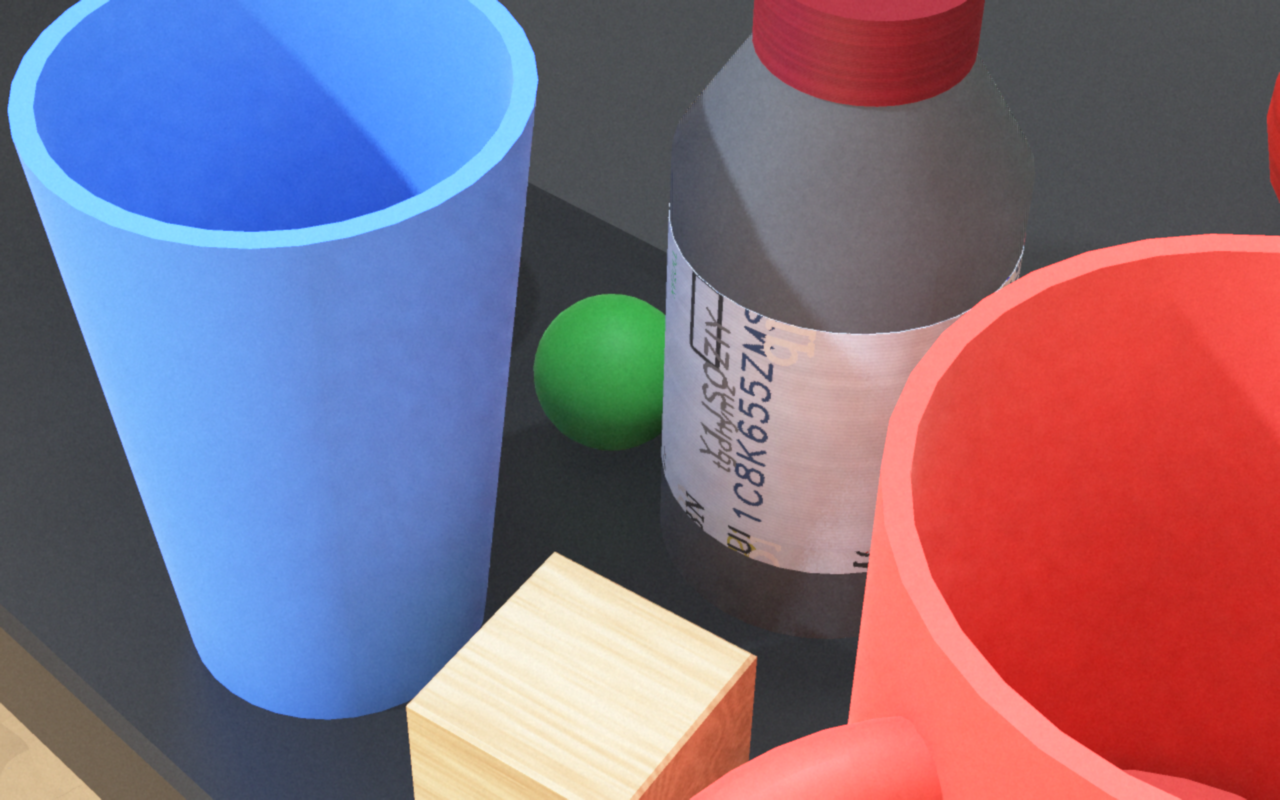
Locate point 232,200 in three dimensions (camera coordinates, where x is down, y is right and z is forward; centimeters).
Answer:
(-2.9, -5.9, 31.5)

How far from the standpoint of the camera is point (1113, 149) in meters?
0.42

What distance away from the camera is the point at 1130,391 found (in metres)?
0.26

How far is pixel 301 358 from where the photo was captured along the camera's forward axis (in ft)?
0.87

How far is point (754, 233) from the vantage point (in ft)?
0.95

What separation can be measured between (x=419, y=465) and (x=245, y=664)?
50mm

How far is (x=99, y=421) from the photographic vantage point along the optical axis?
0.37 m

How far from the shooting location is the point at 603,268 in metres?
0.40

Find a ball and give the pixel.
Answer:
[604, 372]

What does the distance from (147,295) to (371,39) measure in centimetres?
6.0

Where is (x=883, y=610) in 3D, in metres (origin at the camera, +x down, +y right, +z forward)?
(0.021, 0.025, 0.221)

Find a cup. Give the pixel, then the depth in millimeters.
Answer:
(304, 345), 264 millimeters

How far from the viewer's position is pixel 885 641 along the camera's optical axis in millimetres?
222

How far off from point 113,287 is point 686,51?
0.20 metres

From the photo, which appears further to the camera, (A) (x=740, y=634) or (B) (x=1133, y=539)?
(A) (x=740, y=634)

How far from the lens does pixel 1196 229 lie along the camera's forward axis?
1.314 ft

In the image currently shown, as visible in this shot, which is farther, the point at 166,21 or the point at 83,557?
the point at 83,557

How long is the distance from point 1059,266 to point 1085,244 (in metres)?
0.15
